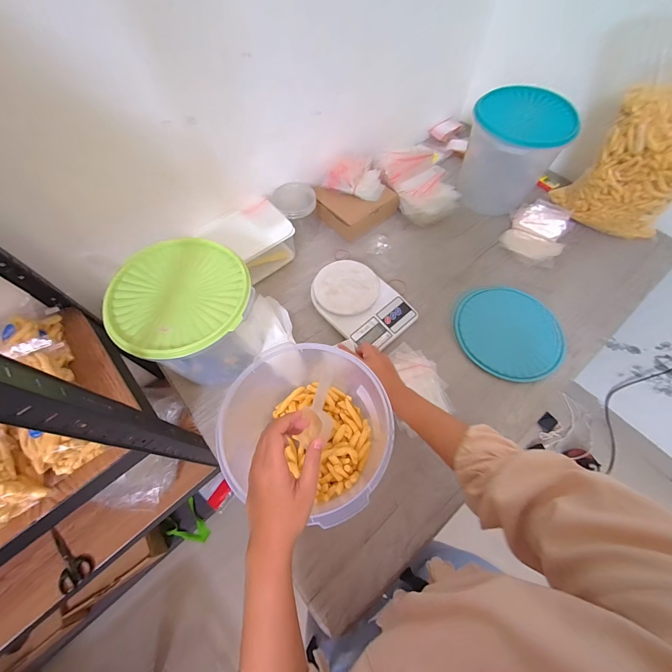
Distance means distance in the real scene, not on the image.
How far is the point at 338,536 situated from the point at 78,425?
0.38 metres

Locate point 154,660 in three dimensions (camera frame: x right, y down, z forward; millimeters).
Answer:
(-588, 1051, 1005)

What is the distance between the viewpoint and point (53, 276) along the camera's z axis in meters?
0.50

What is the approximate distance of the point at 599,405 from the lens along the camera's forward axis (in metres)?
1.30

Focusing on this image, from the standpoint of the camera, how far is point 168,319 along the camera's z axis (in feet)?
1.49

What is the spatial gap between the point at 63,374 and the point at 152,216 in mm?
322

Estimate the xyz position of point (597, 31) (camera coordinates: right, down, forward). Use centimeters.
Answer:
(57.4, -66.8, 68.2)

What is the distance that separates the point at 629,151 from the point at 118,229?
0.99m

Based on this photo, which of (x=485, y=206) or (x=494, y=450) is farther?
(x=485, y=206)

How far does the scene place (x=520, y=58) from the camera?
32.23 inches

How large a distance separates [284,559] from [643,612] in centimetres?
26.2

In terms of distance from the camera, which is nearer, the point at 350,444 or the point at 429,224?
the point at 350,444

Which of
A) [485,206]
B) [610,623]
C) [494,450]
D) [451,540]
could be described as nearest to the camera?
[610,623]

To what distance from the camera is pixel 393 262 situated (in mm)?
710

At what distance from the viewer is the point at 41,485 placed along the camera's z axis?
0.43 metres

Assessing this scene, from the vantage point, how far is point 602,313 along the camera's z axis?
751 millimetres

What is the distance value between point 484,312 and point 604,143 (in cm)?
43.7

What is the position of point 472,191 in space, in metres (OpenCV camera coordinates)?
(0.372, -0.396, 0.848)

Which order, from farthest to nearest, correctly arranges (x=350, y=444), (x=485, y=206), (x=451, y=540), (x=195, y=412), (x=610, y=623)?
(x=485, y=206) → (x=451, y=540) → (x=195, y=412) → (x=350, y=444) → (x=610, y=623)

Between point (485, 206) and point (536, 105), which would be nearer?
point (536, 105)

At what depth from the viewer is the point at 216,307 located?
0.45 m

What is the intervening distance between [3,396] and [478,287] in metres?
0.76

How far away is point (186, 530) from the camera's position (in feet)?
3.34
